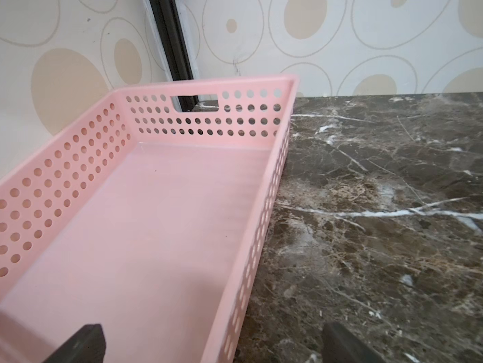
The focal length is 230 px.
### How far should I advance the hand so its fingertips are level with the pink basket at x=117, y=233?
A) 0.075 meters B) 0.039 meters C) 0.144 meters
C

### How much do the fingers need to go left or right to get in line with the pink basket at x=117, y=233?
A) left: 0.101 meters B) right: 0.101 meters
A

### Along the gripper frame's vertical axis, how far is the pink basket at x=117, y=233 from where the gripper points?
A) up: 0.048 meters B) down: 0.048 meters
B

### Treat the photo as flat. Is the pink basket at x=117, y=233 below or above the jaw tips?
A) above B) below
A

